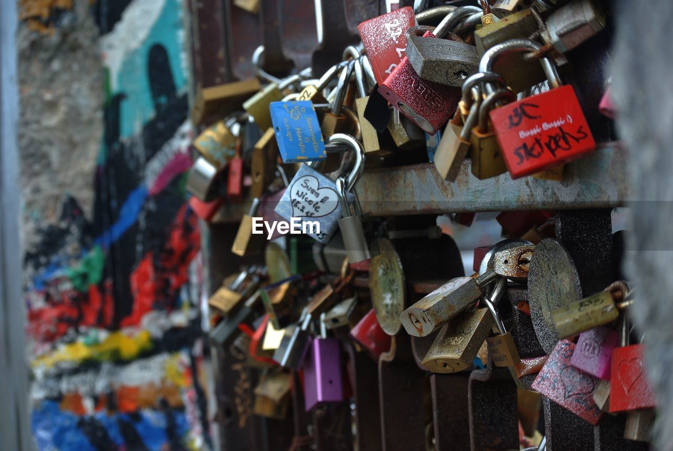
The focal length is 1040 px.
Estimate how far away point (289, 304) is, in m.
0.829
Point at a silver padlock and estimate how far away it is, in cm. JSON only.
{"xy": [441, 54], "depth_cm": 54.6}
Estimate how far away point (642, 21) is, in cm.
37.2
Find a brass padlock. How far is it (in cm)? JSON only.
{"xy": [488, 139], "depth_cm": 52.0}
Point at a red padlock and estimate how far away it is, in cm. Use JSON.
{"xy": [538, 120], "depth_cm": 49.9}
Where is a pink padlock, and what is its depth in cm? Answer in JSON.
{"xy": [595, 352], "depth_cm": 51.6}
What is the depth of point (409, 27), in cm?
59.7
